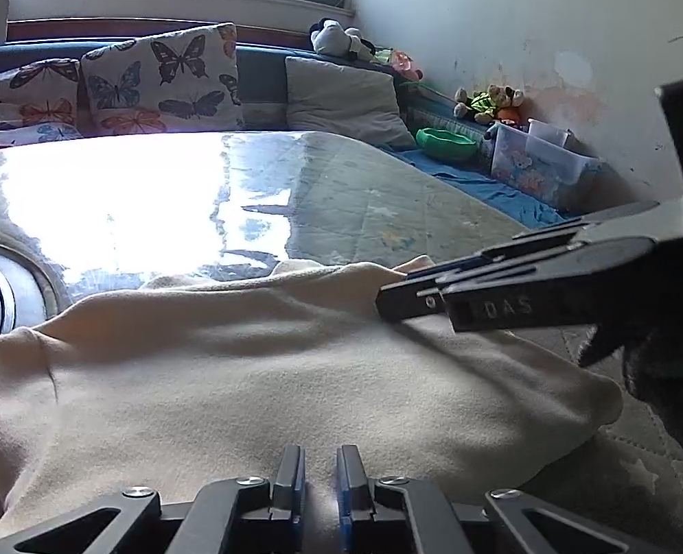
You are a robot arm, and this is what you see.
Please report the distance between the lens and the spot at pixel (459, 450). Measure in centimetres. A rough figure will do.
17 centimetres.
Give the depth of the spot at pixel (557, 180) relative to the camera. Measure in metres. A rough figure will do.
1.93 metres.
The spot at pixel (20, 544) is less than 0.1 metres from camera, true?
Yes.
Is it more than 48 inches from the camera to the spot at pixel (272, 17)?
Yes.
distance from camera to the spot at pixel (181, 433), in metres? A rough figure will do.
0.16 metres.
